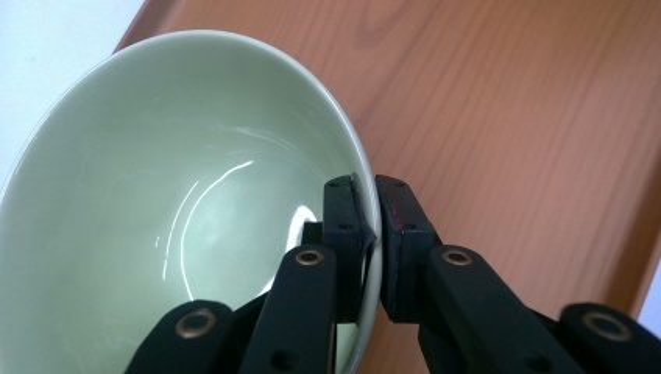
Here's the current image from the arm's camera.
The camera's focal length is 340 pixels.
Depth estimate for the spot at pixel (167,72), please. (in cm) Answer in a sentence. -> It's 11.5 centimetres away.
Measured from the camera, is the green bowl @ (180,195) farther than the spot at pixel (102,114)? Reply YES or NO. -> YES
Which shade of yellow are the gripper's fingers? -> They are black, not yellow.
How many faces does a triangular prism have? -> Five faces
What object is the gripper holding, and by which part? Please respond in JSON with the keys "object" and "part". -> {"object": "bowl", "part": "rim"}
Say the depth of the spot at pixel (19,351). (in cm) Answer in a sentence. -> I'd say 9.7 centimetres.
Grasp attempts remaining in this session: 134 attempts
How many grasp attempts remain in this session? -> 134 attempts
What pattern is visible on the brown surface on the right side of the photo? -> The brown surface displays a streaked wood-grain pattern.
